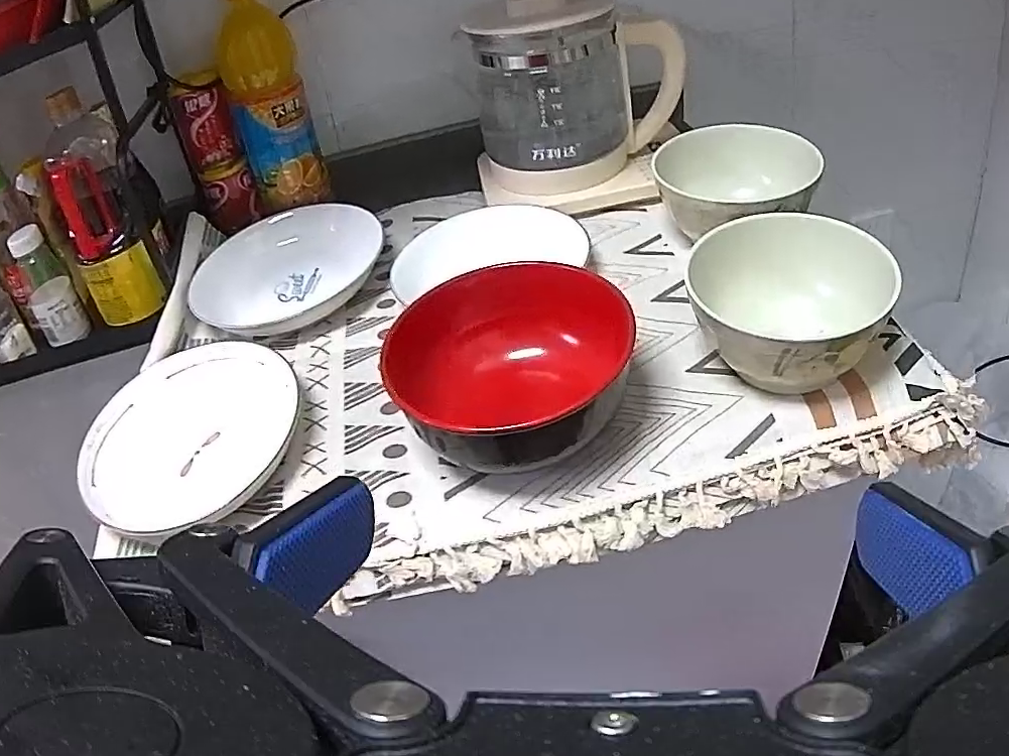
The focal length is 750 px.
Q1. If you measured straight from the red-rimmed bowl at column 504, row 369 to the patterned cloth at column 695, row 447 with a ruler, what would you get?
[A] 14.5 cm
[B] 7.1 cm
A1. A

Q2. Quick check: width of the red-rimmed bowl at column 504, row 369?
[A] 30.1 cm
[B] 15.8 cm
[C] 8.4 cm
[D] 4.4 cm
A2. B

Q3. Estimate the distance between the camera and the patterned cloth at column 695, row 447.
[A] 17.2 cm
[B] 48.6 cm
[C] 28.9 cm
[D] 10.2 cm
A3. B

